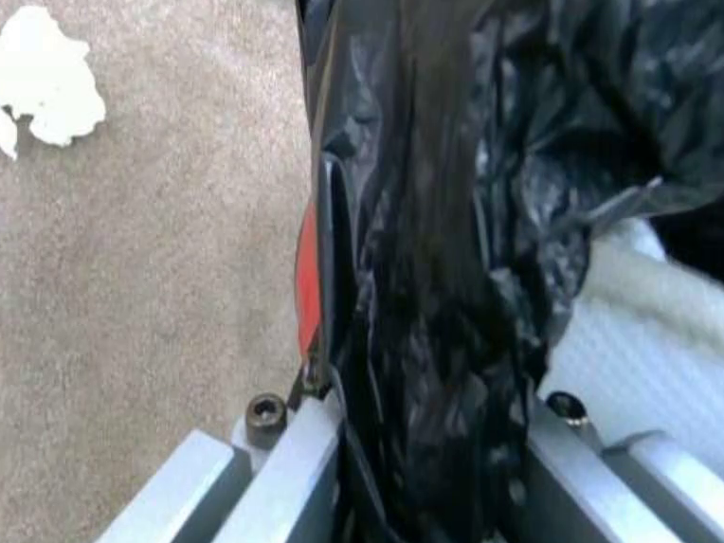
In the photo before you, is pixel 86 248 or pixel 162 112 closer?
pixel 86 248

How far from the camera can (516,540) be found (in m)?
0.084

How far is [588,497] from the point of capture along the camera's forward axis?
7.2cm

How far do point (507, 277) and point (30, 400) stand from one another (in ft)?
1.107

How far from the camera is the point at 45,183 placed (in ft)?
1.055

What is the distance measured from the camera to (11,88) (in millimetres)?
305

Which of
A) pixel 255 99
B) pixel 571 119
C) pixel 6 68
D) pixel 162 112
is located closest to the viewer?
pixel 571 119

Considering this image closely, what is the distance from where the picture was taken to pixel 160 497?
0.228 ft

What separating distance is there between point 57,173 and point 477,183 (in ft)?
1.183

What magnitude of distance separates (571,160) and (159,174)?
373 millimetres

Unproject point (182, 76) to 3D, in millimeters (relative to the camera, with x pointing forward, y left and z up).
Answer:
(409, 165, 134)

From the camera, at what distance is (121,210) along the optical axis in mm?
352

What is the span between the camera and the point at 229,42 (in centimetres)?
44.7

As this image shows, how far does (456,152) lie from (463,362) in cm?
2.4

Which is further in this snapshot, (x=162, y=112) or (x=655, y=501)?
(x=162, y=112)

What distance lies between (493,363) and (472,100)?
0.029 m

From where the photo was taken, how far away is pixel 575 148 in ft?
0.226

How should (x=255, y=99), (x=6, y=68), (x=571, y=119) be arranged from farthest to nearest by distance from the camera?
(x=255, y=99) > (x=6, y=68) > (x=571, y=119)

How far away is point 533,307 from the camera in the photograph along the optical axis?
0.070 meters

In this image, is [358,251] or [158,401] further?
[158,401]

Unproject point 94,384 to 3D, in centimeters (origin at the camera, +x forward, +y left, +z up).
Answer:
(31.9, 19.3, -6.1)

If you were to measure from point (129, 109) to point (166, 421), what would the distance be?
195mm

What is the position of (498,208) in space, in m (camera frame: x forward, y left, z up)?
(0.067, -0.019, 0.007)
